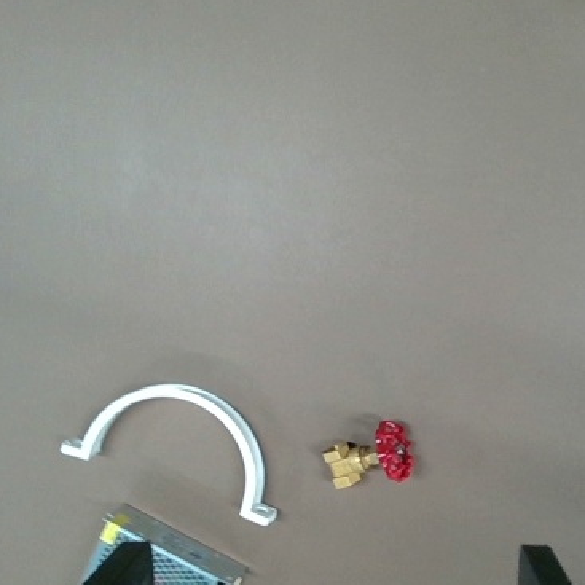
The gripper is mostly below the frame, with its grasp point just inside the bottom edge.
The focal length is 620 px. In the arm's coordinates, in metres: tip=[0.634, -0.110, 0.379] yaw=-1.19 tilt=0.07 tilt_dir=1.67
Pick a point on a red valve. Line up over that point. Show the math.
Red valve: at (396, 456)
Going straight down, the gripper lands at: (392, 385)
Offset right in the picture ≈ 0.004 m
Offset up in the picture ≈ -0.053 m
Picture right, in the arm's axes = (cos(yaw), sin(yaw)) = (cos(-1.19), sin(-1.19)) = (0.372, -0.928)
Picture up, in the arm's axes = (-sin(yaw), cos(yaw)) = (0.928, 0.372)
Move = offset right * picture right + offset up * picture up = 0.004 * (0.372, -0.928) + (-0.053) * (0.928, 0.372) = (-0.048, -0.023) m
New position = tip + move = (0.634, -0.110) + (-0.048, -0.023) = (0.586, -0.133) m
Distance to move = sqrt((-0.048)^2 + (-0.023)^2) = 0.053 m
Lined up to begin with (within 0.02 m)? 0.053 >= 0.02, so no
